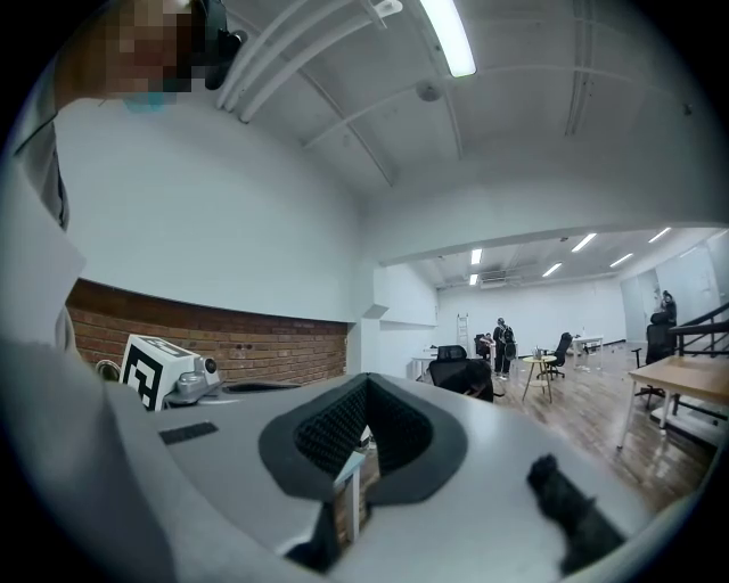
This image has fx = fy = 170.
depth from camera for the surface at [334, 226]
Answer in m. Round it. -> Around 1.74 m.
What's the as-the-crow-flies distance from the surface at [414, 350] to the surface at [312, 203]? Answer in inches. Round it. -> Approximately 148 in.
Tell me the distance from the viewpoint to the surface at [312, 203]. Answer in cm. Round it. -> Depth: 149 cm.
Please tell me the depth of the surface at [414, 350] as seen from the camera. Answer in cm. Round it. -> It's about 399 cm away.
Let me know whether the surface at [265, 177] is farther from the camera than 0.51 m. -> Yep.
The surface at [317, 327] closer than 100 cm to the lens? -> Nope.
